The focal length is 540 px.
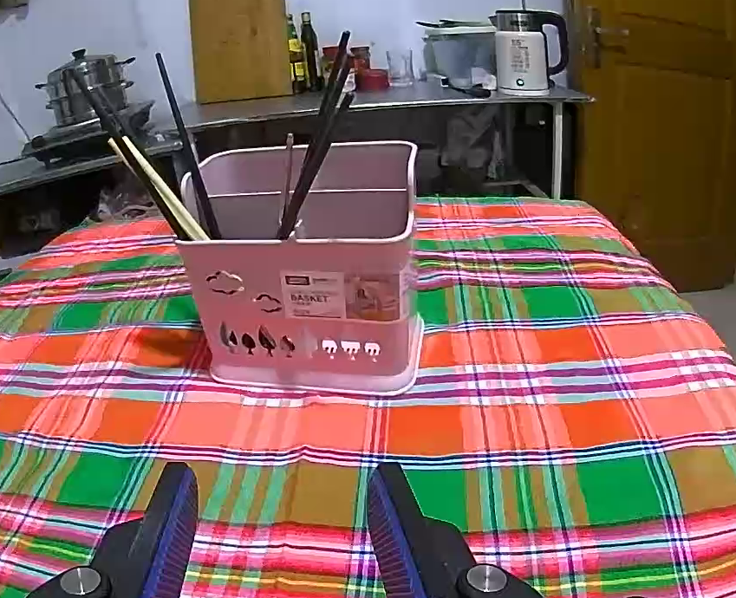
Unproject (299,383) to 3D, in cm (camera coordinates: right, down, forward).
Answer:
(-4.6, 5.7, 35.4)

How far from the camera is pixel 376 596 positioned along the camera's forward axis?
0.217 m

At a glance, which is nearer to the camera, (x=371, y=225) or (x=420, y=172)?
(x=371, y=225)

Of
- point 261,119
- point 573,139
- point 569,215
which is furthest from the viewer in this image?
point 573,139

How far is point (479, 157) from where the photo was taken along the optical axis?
1.721 metres

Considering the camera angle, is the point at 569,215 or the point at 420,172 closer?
the point at 569,215

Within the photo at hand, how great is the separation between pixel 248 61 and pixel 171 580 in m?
1.739

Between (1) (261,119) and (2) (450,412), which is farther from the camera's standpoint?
(1) (261,119)

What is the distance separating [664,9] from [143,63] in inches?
67.85

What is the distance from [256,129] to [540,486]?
150.2 cm

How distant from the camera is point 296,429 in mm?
317

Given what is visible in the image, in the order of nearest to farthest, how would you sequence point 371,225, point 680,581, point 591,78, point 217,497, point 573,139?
1. point 680,581
2. point 217,497
3. point 371,225
4. point 591,78
5. point 573,139

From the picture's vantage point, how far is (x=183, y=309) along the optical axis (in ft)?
1.439

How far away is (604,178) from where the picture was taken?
1557 millimetres

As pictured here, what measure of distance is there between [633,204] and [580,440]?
62.39 inches

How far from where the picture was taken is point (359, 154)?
364mm

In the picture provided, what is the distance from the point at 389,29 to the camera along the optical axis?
162.2cm

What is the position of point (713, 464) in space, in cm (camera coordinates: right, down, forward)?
(20.9, 9.0, 25.6)

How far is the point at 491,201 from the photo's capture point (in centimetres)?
66.8

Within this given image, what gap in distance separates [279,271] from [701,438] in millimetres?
281

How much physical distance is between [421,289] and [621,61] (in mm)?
1398

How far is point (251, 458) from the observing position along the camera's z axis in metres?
0.297

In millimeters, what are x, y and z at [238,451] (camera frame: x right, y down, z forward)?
(-76, 91, 302)
